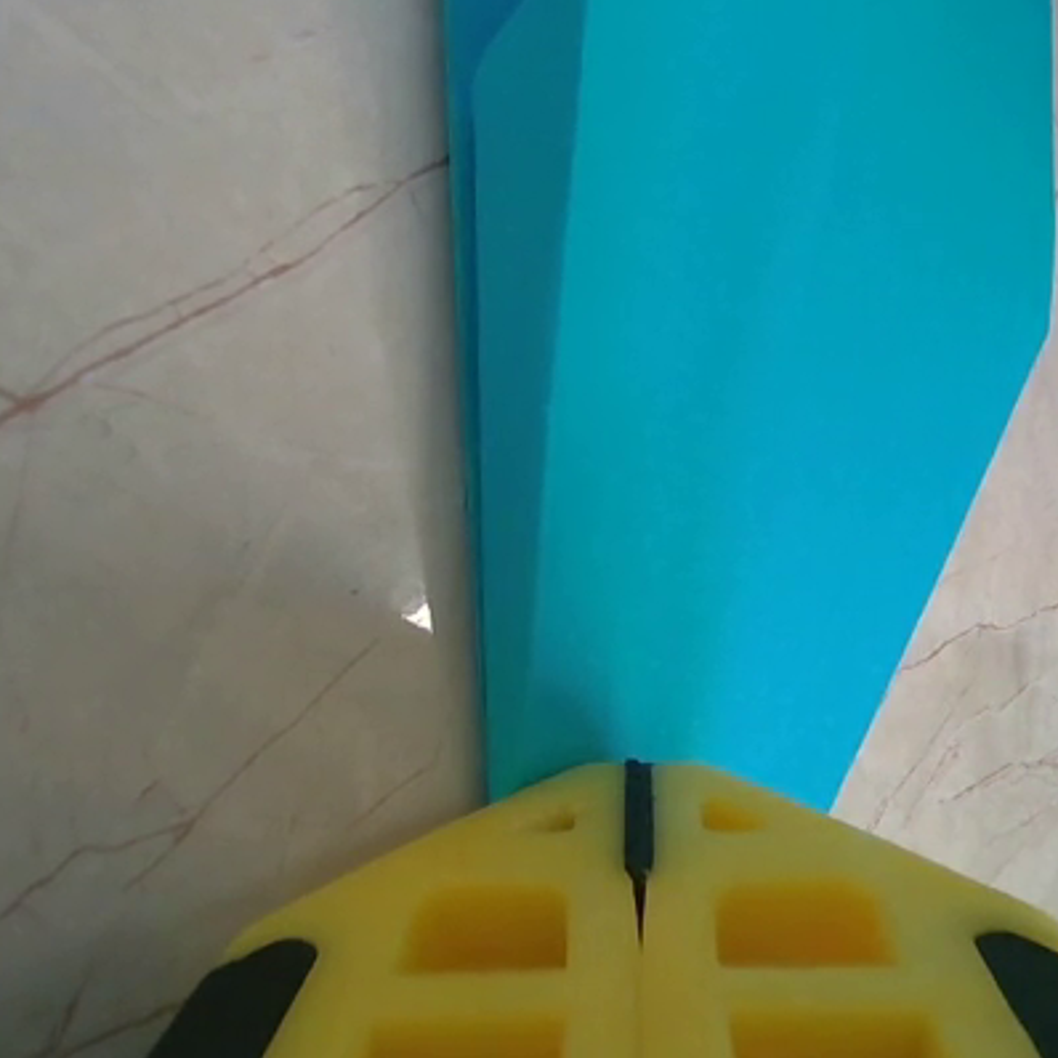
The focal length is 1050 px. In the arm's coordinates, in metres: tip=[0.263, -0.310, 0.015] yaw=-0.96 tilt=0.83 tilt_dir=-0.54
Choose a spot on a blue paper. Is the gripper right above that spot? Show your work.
Blue paper: pixel (748, 19)
Where the gripper would land: (612, 810)
Offset right in the picture ≈ 0.014 m
Offset up in the picture ≈ 0.070 m
Picture right, in the arm's axes = (cos(yaw), sin(yaw)) = (cos(-0.96), sin(-0.96)) = (0.574, -0.819)
Picture up, in the arm's axes = (-sin(yaw), cos(yaw)) = (0.819, 0.574)
Move = offset right × picture right + offset up × picture up = 0.014 × (0.574, -0.819) + 0.070 × (0.819, 0.574) = (0.065, 0.029) m
New position = tip + move = (0.263, -0.310) + (0.065, 0.029) = (0.328, -0.281) m
Distance to move = √(0.065² + 0.029²) = 0.071 m
Lined up (within 0.02 m)? 0.071 ≥ 0.02, so no
